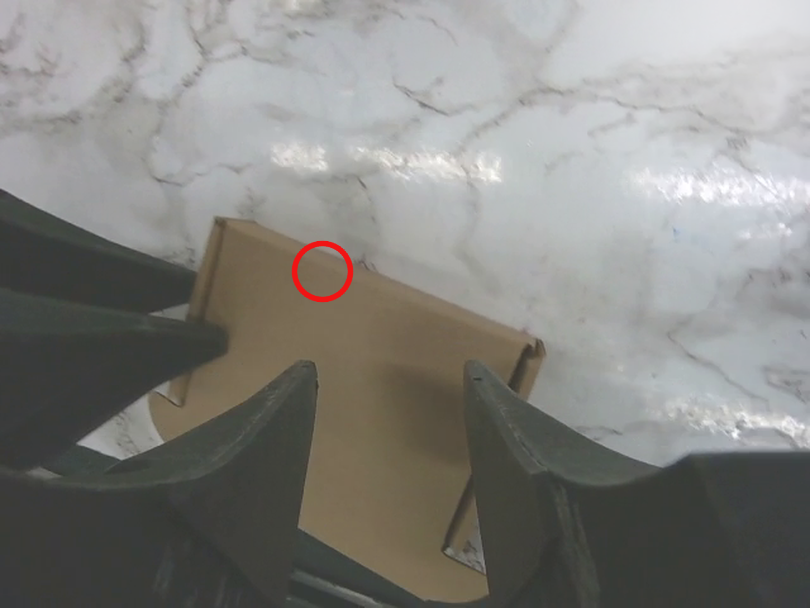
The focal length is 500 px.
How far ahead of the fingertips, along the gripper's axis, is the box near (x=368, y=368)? 0.018 m
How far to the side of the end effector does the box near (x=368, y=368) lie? 0.008 m left
